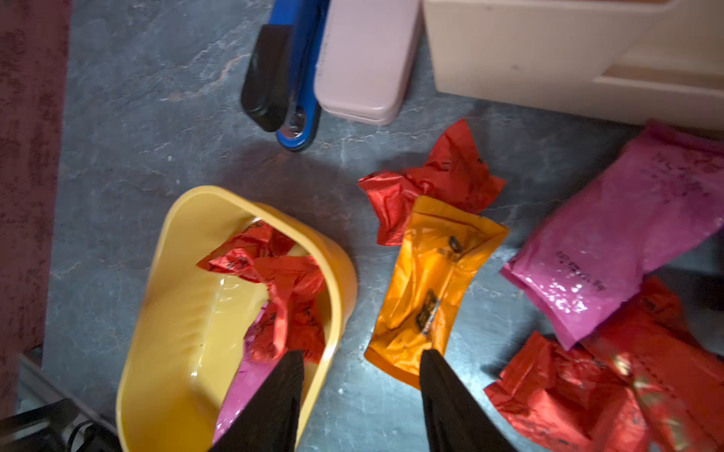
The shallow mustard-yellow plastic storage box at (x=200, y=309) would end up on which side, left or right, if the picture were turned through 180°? Right.
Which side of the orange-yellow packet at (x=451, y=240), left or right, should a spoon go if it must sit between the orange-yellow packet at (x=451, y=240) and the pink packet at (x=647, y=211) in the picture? Right.
